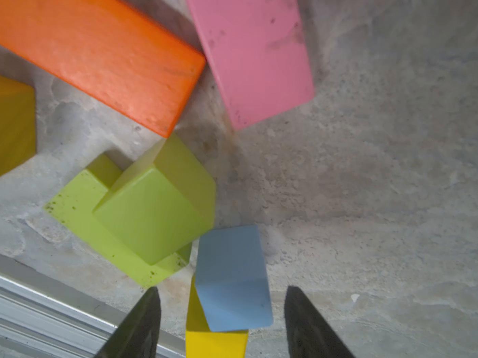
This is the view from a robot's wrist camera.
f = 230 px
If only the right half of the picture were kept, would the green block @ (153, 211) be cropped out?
yes
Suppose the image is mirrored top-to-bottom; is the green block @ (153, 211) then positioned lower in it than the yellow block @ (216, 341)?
yes
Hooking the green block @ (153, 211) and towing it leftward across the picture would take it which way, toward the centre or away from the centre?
away from the centre
